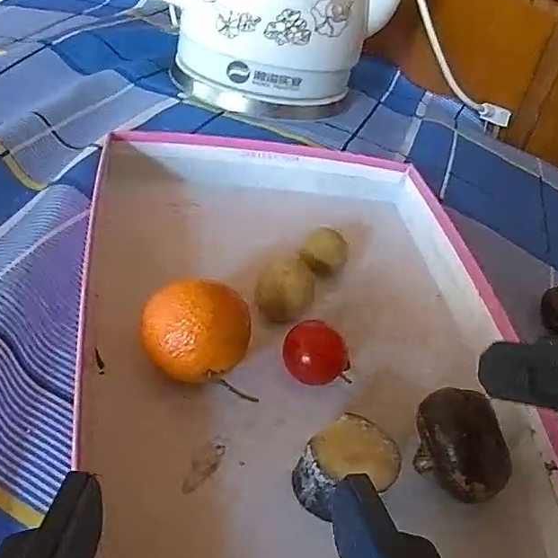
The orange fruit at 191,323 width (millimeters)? 40 millimeters wide.
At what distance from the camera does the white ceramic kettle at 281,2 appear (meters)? That's 0.335 meters.
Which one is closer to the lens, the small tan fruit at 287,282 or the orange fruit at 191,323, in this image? I'd say the orange fruit.
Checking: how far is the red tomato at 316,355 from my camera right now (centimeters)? Estimated at 21.3 centimeters.
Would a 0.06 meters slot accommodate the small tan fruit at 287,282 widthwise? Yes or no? yes
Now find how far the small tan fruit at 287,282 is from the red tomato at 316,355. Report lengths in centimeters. Close to 3.9 centimeters.
